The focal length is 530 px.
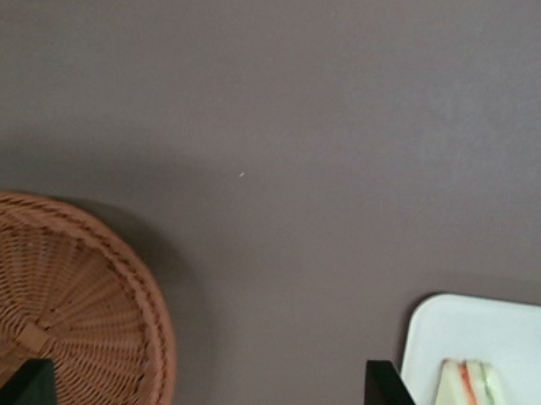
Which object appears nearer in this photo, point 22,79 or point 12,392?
point 12,392

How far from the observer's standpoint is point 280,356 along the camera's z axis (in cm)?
51.5

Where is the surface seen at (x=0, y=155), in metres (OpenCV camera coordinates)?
(-0.260, -0.045, 0.496)

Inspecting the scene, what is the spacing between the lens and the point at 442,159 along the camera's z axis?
48.4cm

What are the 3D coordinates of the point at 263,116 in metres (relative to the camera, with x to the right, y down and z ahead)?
(-0.007, -0.079, 0.484)

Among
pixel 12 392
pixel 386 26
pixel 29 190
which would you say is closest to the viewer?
pixel 12 392

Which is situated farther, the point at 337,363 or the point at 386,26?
the point at 337,363

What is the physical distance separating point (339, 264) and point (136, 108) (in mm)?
240

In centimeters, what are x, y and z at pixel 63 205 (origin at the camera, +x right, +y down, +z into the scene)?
(-17.8, 0.3, 44.5)

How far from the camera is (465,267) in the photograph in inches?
19.56

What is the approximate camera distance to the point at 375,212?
49.3 centimetres

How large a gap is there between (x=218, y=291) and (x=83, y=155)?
0.598 ft

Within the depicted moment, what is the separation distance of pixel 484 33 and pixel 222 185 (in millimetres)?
270

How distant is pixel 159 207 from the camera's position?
19.60 inches

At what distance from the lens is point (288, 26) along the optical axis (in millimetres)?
472

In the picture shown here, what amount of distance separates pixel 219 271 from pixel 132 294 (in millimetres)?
85

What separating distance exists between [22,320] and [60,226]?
109mm

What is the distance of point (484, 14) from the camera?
465 millimetres

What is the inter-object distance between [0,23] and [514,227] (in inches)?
20.16

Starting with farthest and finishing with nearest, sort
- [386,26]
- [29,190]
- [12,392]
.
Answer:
[29,190], [386,26], [12,392]

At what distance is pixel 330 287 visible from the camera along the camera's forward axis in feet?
1.654

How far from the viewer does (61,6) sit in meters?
0.475
